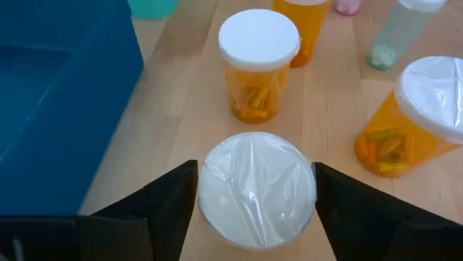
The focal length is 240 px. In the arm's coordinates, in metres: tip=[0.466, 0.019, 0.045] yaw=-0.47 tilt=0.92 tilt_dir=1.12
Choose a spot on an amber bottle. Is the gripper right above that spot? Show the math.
Amber bottle: pixel (257, 190)
Spot straight below the gripper: (255, 174)
Error right in the picture ~ 0.000 m
Error up in the picture ~ -0.013 m
Picture right, in the arm's axes = (cos(yaw), sin(yaw)) = (cos(-0.47), sin(-0.47)) = (0.892, -0.453)
Picture up, in the arm's axes = (-sin(yaw), cos(yaw)) = (0.453, 0.892)
Move = error right * picture right + error up * picture up = 0.000 * (0.892, -0.453) + (-0.013) * (0.453, 0.892) = (-0.006, -0.012) m
New position = tip + move = (0.466, 0.019) + (-0.006, -0.012) = (0.460, 0.007) m
Distance to move = sqrt((-0.006)**2 + (-0.012)**2) = 0.013 m
Lined up (within 0.02 m)? 0.013 < 0.02, so yes
